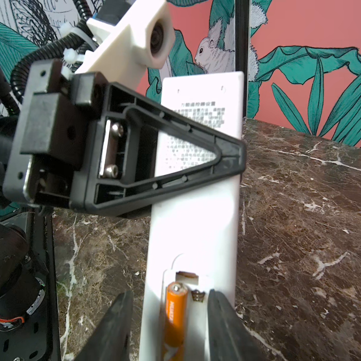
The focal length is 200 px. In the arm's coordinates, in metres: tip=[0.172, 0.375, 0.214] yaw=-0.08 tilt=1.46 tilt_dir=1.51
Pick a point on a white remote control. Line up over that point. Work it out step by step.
White remote control: at (197, 219)
Going straight down, the gripper lands at: (168, 311)
Gap right in the image ~ 0.021 m
Gap up in the image ~ 0.031 m
Image right, in the arm's axes = (cos(yaw), sin(yaw)) = (cos(-0.08), sin(-0.08)) = (0.997, -0.080)
Image up, in the arm's axes = (-sin(yaw), cos(yaw)) = (0.080, 0.997)
Move = gap right * image right + gap up * image up = 0.021 * (0.997, -0.080) + 0.031 * (0.080, 0.997) = (0.023, 0.029) m
New position = tip + move = (0.172, 0.375) + (0.023, 0.029) = (0.195, 0.404) m
Distance to move = sqrt(0.023**2 + 0.029**2) = 0.037 m
Already lined up (within 0.02 m)? 0.037 >= 0.02, so no
